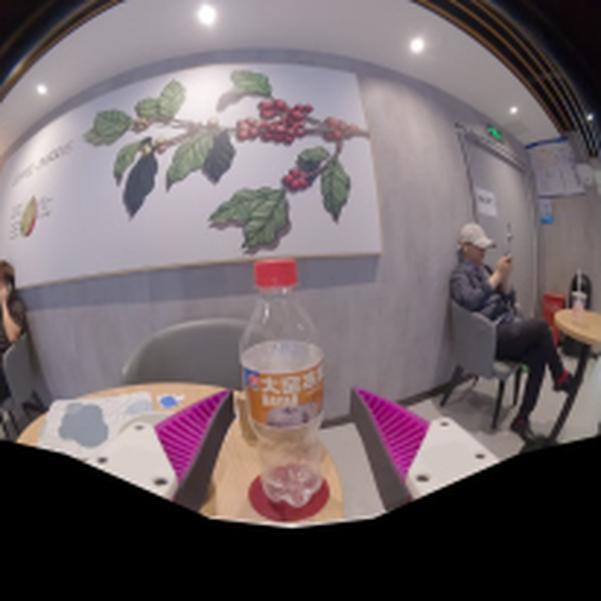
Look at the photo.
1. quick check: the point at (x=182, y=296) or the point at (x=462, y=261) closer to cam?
the point at (x=182, y=296)
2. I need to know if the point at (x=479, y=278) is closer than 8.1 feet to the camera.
yes
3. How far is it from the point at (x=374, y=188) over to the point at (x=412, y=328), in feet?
2.9 feet
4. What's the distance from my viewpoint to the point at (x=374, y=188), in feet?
4.1 feet
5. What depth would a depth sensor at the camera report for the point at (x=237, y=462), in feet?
0.9 feet
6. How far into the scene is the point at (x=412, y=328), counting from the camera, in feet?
4.9 feet
